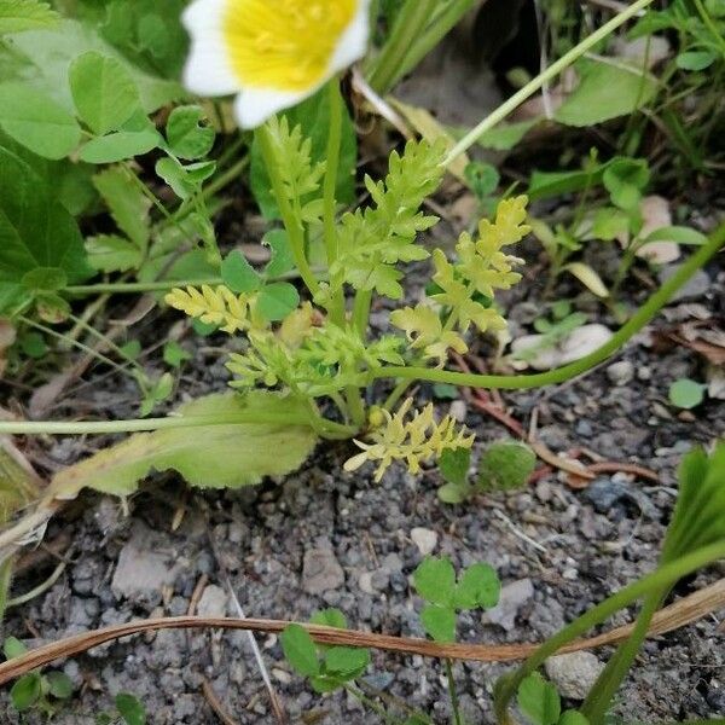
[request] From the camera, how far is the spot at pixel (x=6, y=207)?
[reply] Depth: 24.8 cm.
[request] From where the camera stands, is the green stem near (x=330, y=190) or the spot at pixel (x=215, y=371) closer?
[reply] The green stem near (x=330, y=190), by the look of it.
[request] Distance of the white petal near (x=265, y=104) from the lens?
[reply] Estimated at 18.3 cm.
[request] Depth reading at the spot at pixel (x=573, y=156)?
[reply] I'd say 28.6 cm.
